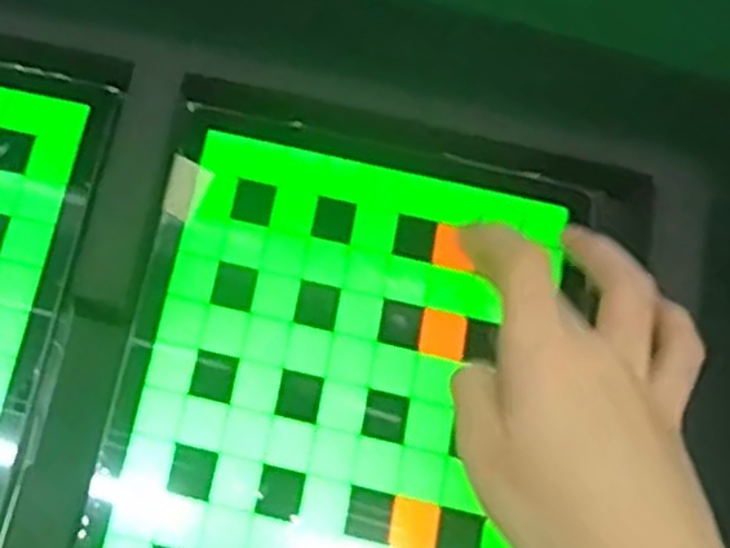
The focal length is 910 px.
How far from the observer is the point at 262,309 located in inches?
13.74

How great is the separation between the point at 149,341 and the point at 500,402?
128mm

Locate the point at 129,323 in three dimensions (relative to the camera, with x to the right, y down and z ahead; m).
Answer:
(-0.088, 0.019, 0.331)

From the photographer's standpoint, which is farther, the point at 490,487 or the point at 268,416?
the point at 268,416

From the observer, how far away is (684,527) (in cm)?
27.0

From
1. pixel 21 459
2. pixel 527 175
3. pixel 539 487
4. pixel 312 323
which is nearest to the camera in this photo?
pixel 539 487

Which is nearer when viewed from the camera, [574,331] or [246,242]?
[574,331]

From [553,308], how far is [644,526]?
0.07 meters

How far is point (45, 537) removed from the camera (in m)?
0.30

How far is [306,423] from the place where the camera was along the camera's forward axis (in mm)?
338

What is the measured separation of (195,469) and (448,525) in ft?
0.30

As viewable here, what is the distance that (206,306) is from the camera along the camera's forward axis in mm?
343

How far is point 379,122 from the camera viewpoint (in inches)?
15.33

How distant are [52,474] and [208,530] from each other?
5.9 cm

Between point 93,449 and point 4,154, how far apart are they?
0.12 m

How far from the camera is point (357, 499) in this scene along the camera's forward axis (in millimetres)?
332

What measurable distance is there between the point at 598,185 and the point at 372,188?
0.09 m

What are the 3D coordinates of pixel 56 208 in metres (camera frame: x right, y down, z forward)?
(-0.120, -0.026, 0.340)

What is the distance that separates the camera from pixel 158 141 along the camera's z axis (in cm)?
35.0

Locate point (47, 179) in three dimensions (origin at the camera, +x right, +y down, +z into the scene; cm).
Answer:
(-12.5, -3.8, 34.3)

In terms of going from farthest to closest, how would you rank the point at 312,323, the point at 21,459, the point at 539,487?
the point at 312,323 → the point at 21,459 → the point at 539,487

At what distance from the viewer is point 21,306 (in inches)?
12.79

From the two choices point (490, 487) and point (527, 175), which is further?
point (527, 175)
